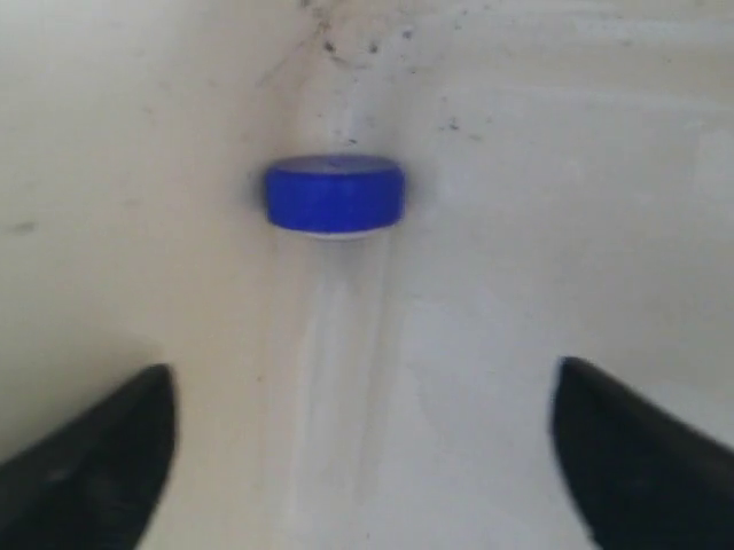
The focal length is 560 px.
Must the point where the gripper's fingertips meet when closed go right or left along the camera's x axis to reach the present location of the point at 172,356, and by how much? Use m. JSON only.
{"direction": "left", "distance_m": 0.042}

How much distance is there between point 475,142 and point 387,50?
31 mm

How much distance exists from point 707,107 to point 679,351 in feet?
0.177

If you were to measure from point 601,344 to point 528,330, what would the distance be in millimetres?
17

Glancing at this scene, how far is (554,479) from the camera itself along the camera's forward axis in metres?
0.148

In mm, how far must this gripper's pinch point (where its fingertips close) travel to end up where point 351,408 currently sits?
49

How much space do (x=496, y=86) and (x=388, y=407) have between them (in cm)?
9.2

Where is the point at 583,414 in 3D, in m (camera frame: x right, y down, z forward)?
(0.038, 0.028, 0.099)

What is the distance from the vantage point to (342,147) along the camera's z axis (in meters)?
0.147

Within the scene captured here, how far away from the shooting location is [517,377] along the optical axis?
0.480 feet

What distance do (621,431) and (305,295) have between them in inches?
3.46

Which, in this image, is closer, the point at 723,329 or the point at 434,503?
the point at 723,329

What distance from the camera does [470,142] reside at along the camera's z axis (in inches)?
5.39

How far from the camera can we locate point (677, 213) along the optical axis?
0.124 metres

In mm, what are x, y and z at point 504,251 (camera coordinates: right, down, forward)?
(34, 0, 140)

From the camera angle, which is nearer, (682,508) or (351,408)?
(682,508)

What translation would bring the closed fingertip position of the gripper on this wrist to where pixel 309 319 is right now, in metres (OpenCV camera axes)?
(-0.015, -0.013, 0.037)

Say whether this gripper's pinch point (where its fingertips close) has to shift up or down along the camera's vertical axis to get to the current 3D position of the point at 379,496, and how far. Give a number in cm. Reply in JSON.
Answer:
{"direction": "down", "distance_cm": 4.2}

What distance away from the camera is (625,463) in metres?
0.087

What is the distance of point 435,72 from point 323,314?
0.231ft

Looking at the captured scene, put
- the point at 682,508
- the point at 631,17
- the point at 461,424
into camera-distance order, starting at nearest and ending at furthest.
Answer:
the point at 682,508, the point at 631,17, the point at 461,424

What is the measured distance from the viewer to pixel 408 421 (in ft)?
0.530

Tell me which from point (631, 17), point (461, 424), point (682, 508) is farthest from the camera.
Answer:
point (461, 424)

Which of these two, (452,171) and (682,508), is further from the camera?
(452,171)

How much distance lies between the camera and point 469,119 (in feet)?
0.446

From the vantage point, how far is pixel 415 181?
0.473 ft

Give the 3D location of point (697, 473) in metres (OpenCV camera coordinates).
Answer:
(0.044, 0.029, 0.075)
